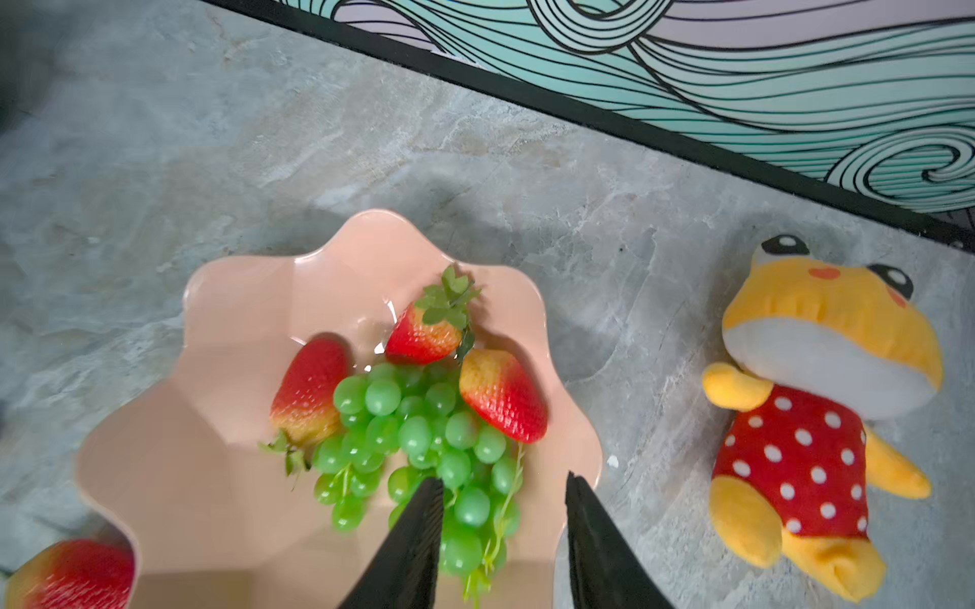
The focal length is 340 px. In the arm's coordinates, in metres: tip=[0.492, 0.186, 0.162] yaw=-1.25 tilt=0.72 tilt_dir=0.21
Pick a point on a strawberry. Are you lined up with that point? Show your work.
Strawberry: at (499, 392)
Spot straight below the gripper: (480, 444)
Gap right in the image ≈ 0.010 m
Gap up in the image ≈ 0.026 m
Image right, in the arm's axes = (cos(yaw), sin(yaw)) = (cos(-1.25), sin(-1.25)) = (0.315, -0.949)
Image up, in the arm's axes = (-sin(yaw), cos(yaw)) = (0.949, 0.315)
Move = gap right × image right + gap up × image up = 0.010 × (0.315, -0.949) + 0.026 × (0.949, 0.315) = (0.028, -0.001) m
Target = tip + move = (0.492, 0.186) + (0.028, -0.001) = (0.520, 0.185) m
Length of the move = √(0.028² + (-0.001)²) = 0.028 m
Lined up (within 0.02 m)? 0.028 ≥ 0.02, so no
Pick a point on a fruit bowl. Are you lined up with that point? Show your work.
Fruit bowl: at (235, 540)
Spot straight below the gripper: (480, 444)
Gap right in the image ≈ -0.137 m
Gap up in the image ≈ -0.049 m
Image right, in the arm's axes = (cos(yaw), sin(yaw)) = (cos(-1.25), sin(-1.25)) = (0.315, -0.949)
Image up, in the arm's axes = (-sin(yaw), cos(yaw)) = (0.949, 0.315)
Move = gap right × image right + gap up × image up = -0.137 × (0.315, -0.949) + (-0.049) × (0.949, 0.315) = (-0.090, 0.115) m
Target = tip + move = (0.492, 0.186) + (-0.090, 0.115) = (0.402, 0.301) m
Length of the move = √((-0.090)² + 0.115²) = 0.146 m
Lined up (within 0.02 m)? 0.146 ≥ 0.02, so no
